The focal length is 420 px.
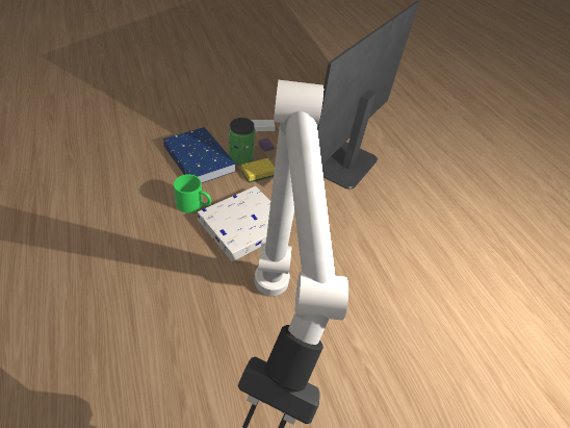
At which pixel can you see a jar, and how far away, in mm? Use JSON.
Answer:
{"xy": [241, 141], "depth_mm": 1313}

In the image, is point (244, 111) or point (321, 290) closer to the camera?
point (321, 290)

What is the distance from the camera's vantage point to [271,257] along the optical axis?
971mm

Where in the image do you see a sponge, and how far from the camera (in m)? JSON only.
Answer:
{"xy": [258, 170], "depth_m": 1.339}

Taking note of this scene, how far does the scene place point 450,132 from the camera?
5.453ft

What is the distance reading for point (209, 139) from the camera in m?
1.42

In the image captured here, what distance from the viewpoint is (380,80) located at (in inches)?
52.33

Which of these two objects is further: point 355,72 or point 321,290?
point 355,72

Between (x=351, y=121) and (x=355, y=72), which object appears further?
(x=351, y=121)

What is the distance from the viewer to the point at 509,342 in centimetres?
104.4

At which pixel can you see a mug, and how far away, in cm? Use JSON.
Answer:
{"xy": [189, 199], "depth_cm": 118.0}

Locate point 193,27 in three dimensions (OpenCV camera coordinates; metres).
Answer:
(-0.465, -0.950, 2.091)

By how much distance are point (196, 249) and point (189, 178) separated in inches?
8.79

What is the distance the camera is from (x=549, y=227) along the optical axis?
1.34 metres

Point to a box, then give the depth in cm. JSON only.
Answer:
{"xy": [238, 222], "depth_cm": 116.5}

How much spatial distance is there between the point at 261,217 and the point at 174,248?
0.840ft

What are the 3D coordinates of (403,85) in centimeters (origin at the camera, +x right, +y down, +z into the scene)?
(53.4, -58.0, 188.9)

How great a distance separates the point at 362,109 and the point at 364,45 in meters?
0.23

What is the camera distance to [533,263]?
1229mm

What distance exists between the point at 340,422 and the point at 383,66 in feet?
3.25

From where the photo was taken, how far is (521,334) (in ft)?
3.48
